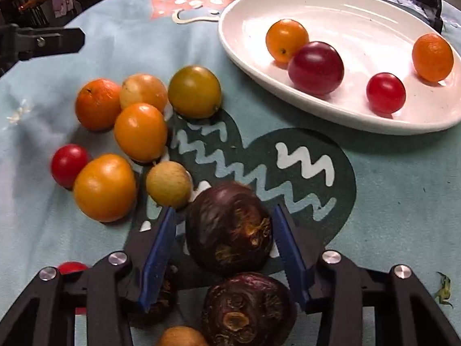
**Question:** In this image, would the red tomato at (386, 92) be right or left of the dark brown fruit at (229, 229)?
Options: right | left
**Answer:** right

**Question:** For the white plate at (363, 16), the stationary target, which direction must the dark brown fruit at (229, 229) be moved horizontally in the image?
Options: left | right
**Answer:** right

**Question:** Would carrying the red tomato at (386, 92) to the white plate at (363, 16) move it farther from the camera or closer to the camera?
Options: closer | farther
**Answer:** farther

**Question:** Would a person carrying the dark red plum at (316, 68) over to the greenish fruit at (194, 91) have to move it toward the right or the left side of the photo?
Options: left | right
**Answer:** left

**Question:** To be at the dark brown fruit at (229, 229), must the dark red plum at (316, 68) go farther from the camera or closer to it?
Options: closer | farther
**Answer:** closer

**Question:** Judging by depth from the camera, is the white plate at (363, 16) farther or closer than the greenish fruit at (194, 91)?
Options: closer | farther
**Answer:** farther

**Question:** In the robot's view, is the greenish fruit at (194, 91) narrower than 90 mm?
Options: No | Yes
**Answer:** Yes

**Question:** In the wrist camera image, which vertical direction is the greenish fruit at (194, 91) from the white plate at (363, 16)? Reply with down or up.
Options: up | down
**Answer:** down

